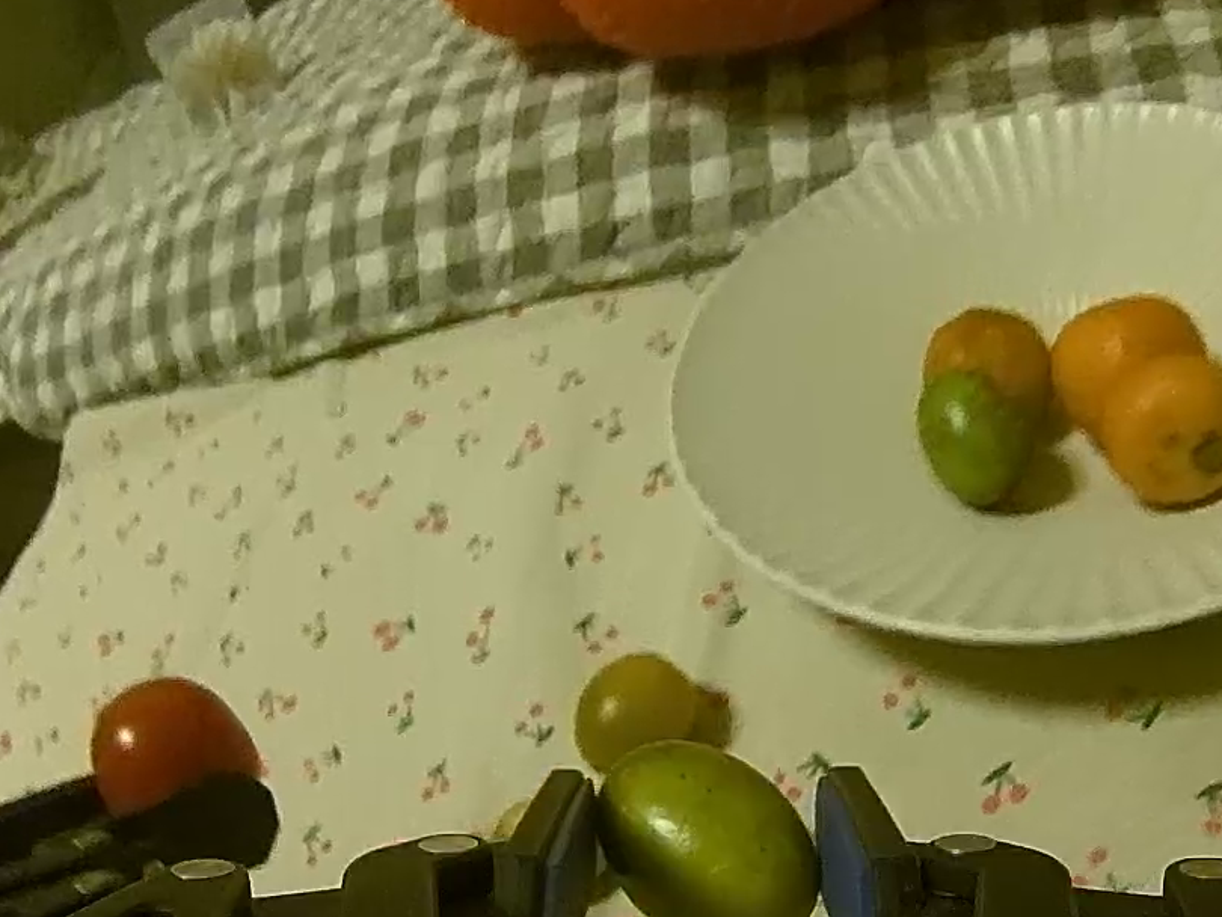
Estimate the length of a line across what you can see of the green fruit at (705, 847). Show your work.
Real size ≈ 2.2 cm
Endpoints: (649, 916), (764, 778)
Size in pixels = √((764 − 649)² + (916 − 778)²) = 180 px
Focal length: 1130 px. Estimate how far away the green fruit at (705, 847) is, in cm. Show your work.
Depth = focal length × real size / size in pixels = 1130 × 2.2 / 180 = 13.8 cm
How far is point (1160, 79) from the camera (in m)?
0.35
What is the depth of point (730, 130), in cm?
40.7
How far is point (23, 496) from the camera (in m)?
0.62
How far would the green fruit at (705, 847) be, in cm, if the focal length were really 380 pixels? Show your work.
Depth = focal length × real size / size in pixels = 380 × 2.2 / 180 = 4.6 cm
